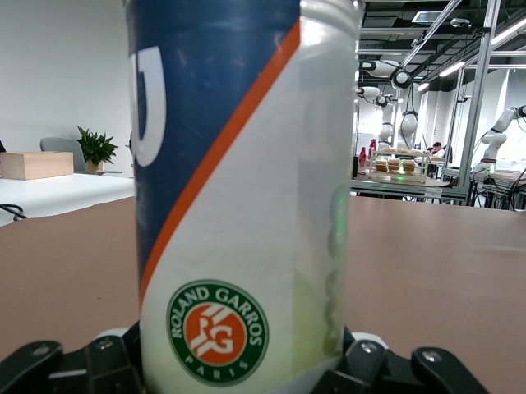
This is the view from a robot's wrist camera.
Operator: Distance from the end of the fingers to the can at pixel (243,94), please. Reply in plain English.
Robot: The can at pixel (243,94) lies roughly 4.9in from the fingertips.
